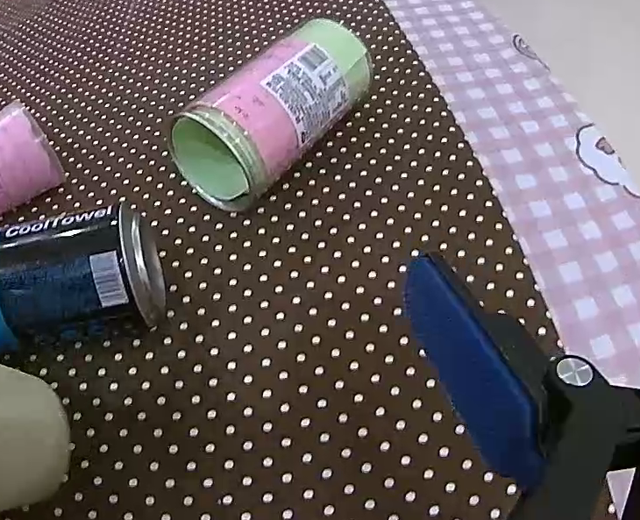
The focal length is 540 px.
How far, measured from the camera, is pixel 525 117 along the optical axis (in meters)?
0.354

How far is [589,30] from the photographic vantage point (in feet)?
5.761

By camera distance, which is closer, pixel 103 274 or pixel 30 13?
pixel 103 274

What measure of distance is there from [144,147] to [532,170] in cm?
26.7

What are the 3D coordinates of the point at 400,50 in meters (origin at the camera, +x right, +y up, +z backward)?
(0.070, 0.164, -0.414)

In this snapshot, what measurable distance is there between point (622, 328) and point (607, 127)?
4.673 ft

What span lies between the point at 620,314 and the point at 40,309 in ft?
0.921

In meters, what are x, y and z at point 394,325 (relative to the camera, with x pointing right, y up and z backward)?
(0.037, -0.033, -0.264)

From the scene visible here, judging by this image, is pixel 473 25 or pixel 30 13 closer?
pixel 473 25

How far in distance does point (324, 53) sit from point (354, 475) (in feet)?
0.786

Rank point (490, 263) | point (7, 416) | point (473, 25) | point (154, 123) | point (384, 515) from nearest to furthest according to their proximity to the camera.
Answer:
point (7, 416), point (384, 515), point (490, 263), point (154, 123), point (473, 25)

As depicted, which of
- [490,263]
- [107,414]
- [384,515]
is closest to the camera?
[384,515]

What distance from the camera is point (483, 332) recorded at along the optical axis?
9.6 cm

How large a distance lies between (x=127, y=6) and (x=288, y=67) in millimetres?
356

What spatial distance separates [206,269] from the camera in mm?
294

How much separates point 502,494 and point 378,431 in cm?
6.3

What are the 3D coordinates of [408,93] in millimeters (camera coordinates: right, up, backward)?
(67, 117, -379)

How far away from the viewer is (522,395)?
8.2cm

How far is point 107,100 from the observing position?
41.3cm

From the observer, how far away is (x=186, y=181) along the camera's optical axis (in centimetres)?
34.0

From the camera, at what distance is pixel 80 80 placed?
43.6 centimetres

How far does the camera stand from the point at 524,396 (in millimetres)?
82

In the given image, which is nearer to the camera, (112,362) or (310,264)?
(112,362)
